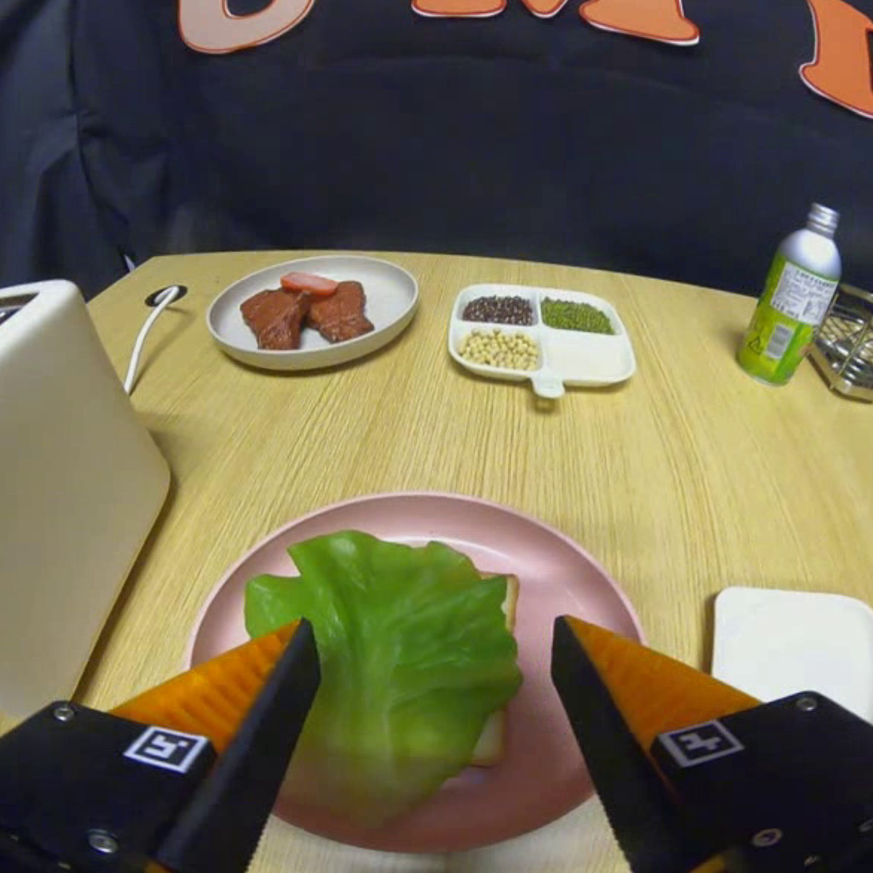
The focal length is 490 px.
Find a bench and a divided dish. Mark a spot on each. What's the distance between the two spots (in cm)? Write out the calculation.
Bench: at (662, 471), depth ≈ 30.9 cm
Divided dish: at (543, 337), depth ≈ 40.6 cm
Difference in the image plane ≈ 13.9 cm
Depth difference = 40.6 - 30.9 = 9.7 cm
Straight-line distance = √(difference in the image plane² + depth difference²) = √(13.9² + 9.7²) = 16.9 cm
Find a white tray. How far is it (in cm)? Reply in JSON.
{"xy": [800, 642], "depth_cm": 19.0}
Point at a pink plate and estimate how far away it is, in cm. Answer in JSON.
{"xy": [580, 575], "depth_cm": 22.2}
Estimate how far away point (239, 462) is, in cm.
30.8
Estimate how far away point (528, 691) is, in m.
0.190
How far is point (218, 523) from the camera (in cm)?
26.6
